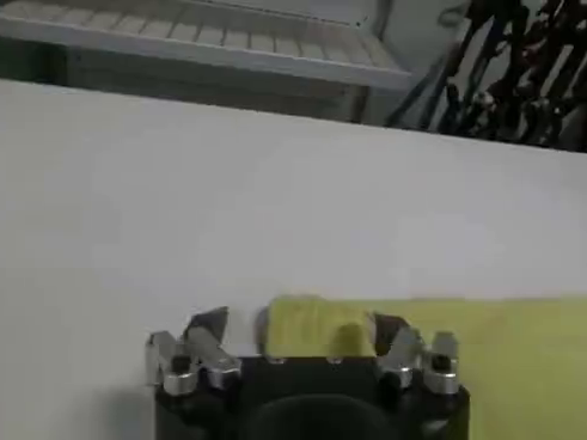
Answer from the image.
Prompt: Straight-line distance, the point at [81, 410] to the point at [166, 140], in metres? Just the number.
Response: 0.258

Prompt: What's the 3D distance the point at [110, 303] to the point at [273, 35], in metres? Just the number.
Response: 0.910

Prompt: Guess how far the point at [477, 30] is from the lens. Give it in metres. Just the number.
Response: 1.036

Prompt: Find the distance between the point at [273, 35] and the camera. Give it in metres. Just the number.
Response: 0.975

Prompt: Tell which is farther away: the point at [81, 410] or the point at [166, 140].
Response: point at [166, 140]

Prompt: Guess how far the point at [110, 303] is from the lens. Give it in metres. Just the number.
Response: 0.219

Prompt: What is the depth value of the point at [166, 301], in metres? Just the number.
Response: 0.227

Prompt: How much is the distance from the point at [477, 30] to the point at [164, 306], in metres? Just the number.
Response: 1.116

